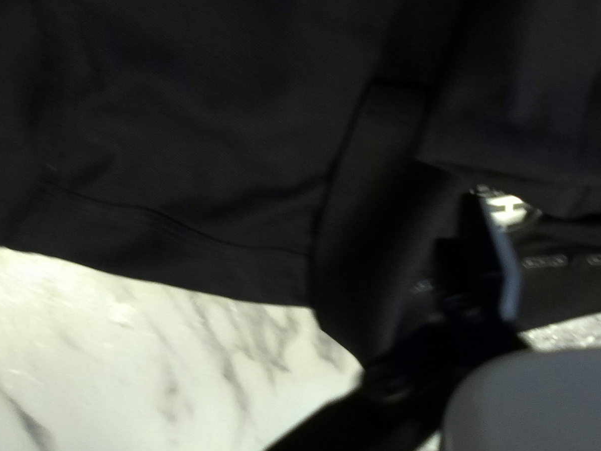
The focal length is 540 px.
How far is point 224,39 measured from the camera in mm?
208

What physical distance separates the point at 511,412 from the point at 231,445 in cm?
27.9

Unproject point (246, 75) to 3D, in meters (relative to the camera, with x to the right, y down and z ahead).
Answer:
(-0.020, -0.058, 0.215)

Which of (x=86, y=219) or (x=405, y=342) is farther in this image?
(x=86, y=219)

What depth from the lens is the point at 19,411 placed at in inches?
11.46

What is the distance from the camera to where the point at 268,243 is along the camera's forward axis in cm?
24.9

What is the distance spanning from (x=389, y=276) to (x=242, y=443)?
15.1 centimetres

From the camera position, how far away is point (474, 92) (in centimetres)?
20.5

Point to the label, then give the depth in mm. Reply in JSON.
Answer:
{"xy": [510, 211], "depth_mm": 248}

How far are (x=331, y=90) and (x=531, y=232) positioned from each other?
0.122m

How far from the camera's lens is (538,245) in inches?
10.14

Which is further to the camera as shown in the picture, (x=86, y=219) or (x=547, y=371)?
(x=86, y=219)

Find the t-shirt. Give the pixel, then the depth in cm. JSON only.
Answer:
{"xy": [190, 128], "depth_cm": 22.2}

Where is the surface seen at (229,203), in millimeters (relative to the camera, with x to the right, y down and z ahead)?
(-30, -9, 238)

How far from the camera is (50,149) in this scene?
220 mm

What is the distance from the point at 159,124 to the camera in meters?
0.220

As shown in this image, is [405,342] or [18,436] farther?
[18,436]

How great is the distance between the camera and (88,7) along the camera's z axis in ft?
0.657
